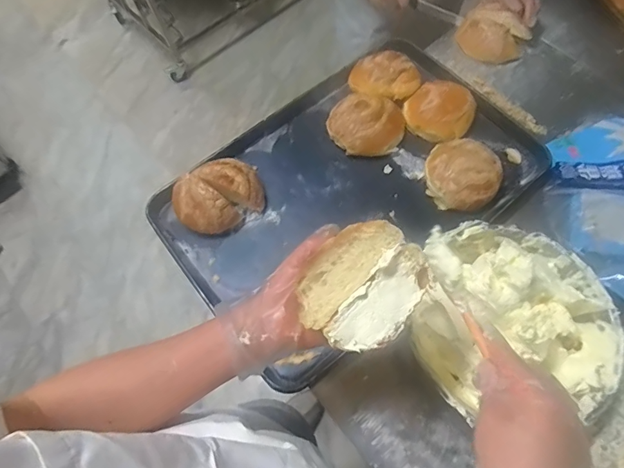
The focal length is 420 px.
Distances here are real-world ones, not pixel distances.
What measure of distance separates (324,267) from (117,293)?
4.401 feet

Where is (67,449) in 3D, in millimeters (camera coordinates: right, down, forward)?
(-127, 112, 230)

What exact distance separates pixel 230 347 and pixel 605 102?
2.638 ft

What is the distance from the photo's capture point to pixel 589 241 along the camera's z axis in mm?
648

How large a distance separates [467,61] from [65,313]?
58.44 inches

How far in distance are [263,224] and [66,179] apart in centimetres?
134.2

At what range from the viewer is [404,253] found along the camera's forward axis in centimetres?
39.5

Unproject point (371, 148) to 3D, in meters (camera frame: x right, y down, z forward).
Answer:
(0.107, -0.152, 0.727)

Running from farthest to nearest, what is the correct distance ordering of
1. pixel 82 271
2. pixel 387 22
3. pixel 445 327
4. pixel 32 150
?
pixel 32 150 > pixel 82 271 > pixel 387 22 > pixel 445 327

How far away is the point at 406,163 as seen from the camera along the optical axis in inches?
29.09

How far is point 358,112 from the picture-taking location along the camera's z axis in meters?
0.713

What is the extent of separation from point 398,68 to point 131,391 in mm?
647

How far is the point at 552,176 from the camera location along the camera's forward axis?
0.676 metres

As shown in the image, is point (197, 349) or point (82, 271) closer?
point (197, 349)

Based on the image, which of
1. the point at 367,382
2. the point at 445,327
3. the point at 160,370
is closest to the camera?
the point at 160,370

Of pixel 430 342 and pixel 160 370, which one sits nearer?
pixel 160 370

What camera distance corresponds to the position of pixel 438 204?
2.293 ft

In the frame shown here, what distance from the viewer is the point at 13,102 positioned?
1804mm

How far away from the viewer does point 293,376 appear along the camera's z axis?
24.37 inches

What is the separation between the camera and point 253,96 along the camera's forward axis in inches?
77.45

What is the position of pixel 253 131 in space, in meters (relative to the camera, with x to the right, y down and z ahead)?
(-0.107, -0.191, 0.770)

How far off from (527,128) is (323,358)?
0.551 metres
